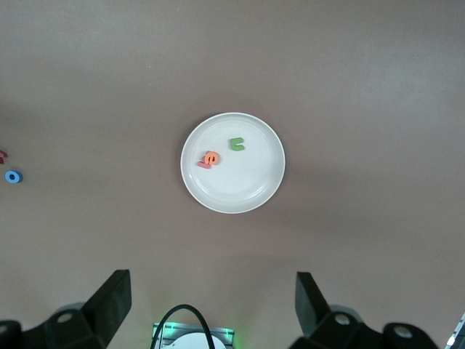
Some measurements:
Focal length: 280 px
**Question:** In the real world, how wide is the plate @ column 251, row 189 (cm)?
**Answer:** 19.8 centimetres

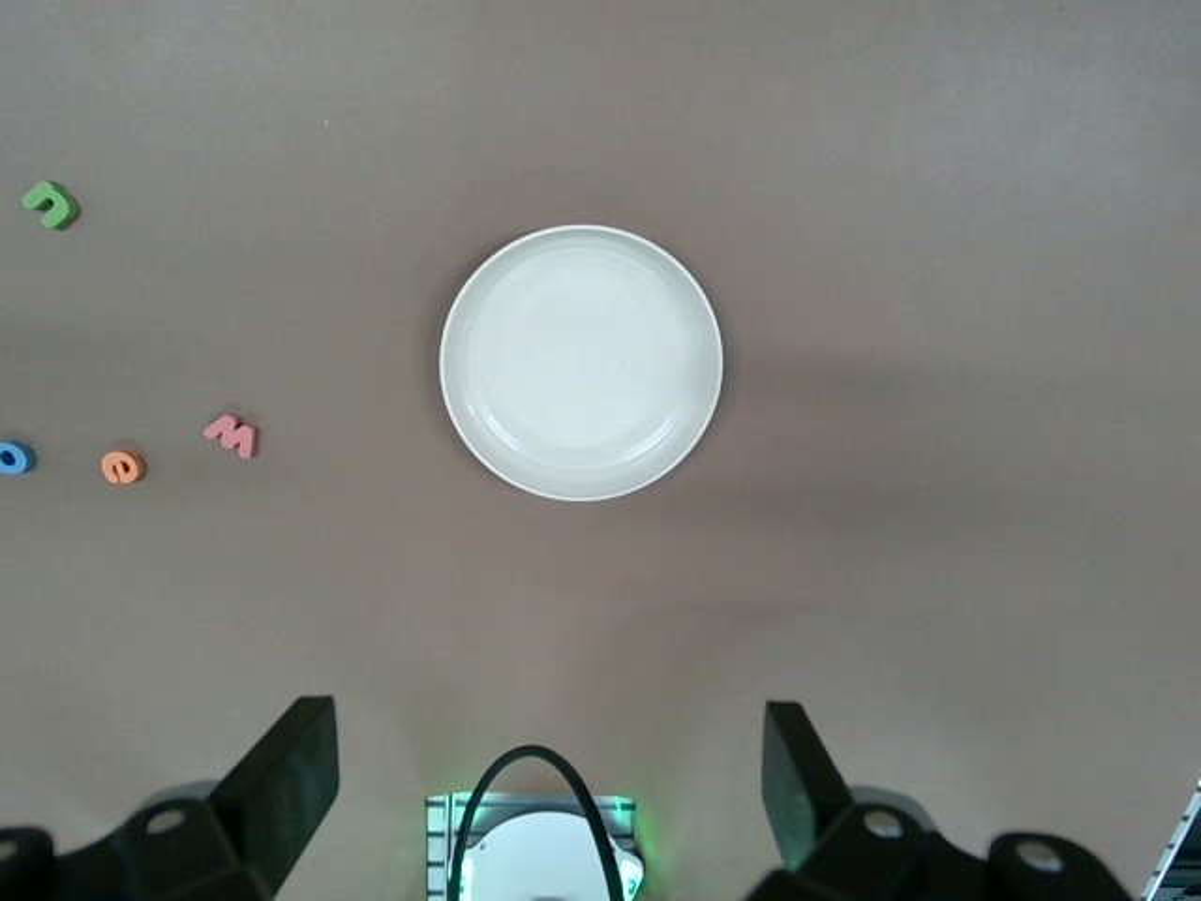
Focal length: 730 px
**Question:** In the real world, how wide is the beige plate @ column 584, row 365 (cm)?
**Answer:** 19.9 centimetres

